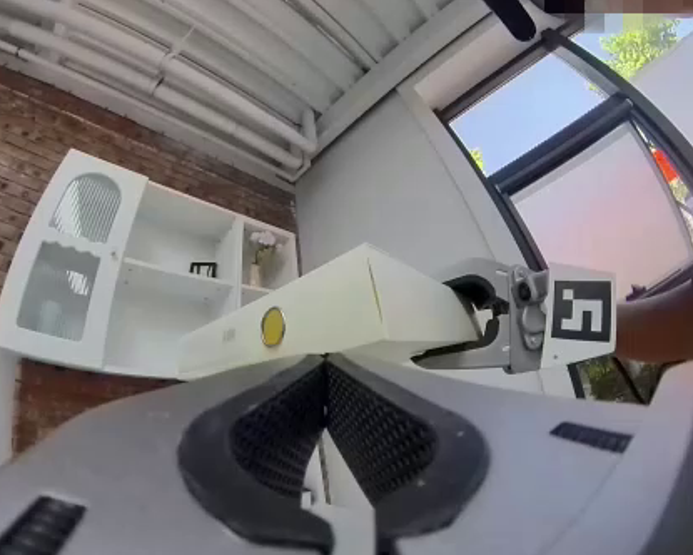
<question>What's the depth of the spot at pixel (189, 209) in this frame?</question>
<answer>About 92.0 centimetres.</answer>
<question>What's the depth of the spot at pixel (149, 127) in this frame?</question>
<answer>About 107.5 centimetres.</answer>
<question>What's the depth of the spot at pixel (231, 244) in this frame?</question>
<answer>About 102.1 centimetres.</answer>
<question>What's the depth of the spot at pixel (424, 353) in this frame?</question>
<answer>About 26.5 centimetres.</answer>
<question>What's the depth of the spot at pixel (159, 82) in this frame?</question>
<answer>About 85.8 centimetres.</answer>
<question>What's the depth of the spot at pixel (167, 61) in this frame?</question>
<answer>About 75.7 centimetres.</answer>
